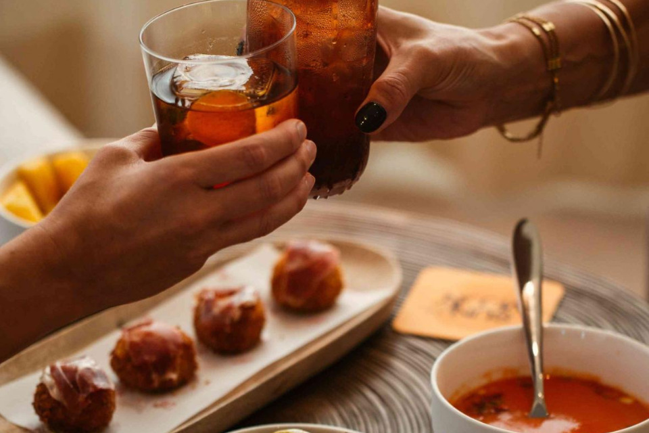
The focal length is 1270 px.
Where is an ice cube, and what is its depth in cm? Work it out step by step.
Pixel: (222, 76)
Edges: (173, 77), (272, 73)
Size in pixels = sqrt((272 - 173)^2 + (77 - 73)^2) = 99 px
Real size: about 4.4 cm
Distance = focal length * real size / size in pixels = 1270 * 4.4 / 99 = 56.4 cm
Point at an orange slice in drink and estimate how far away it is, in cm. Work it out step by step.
Pixel: (221, 118)
Edges: (186, 123), (254, 112)
Size in pixels = sqrt((254 - 186)^2 + (123 - 112)^2) = 69 px
Real size: about 3.1 cm
Distance = focal length * real size / size in pixels = 1270 * 3.1 / 69 = 57.1 cm
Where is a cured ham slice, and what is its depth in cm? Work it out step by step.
Pixel: (75, 381)
Edges: (42, 383), (109, 380)
Size in pixels = sqrt((109 - 42)^2 + (383 - 380)^2) = 67 px
Real size: about 3.6 cm
Distance = focal length * real size / size in pixels = 1270 * 3.6 / 67 = 68.2 cm
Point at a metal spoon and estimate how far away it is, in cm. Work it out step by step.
Pixel: (531, 304)
Edges: (524, 219), (540, 417)
Size in pixels = sqrt((540 - 524)^2 + (417 - 219)^2) = 199 px
Real size: about 11.3 cm
Distance = focal length * real size / size in pixels = 1270 * 11.3 / 199 = 72.1 cm
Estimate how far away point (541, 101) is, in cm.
80.6
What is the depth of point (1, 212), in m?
0.803
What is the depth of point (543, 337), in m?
0.682
